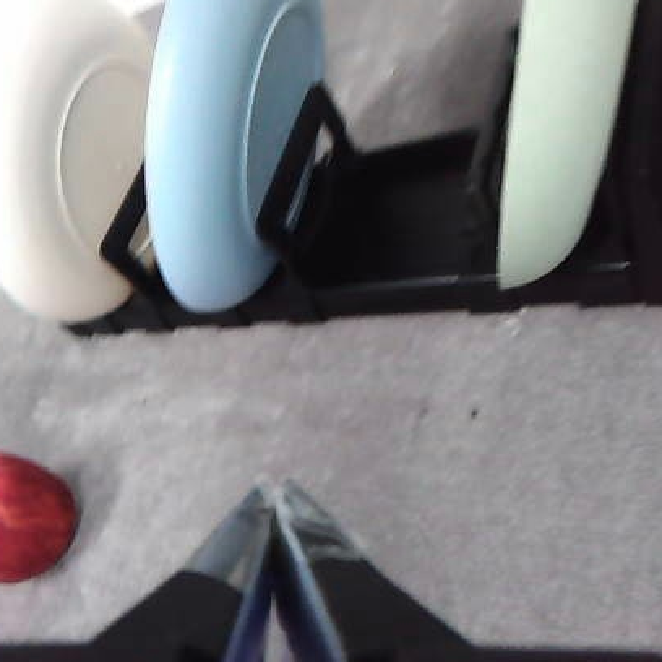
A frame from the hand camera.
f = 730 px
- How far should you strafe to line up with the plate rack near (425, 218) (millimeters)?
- I'd say 84mm to the right.
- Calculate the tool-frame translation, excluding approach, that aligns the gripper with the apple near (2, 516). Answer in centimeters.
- It's 14.4cm to the left and 14.5cm down.
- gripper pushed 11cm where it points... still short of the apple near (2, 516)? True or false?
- True.
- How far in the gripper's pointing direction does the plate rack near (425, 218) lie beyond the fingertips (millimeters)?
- Roughly 293mm ahead of the tips.
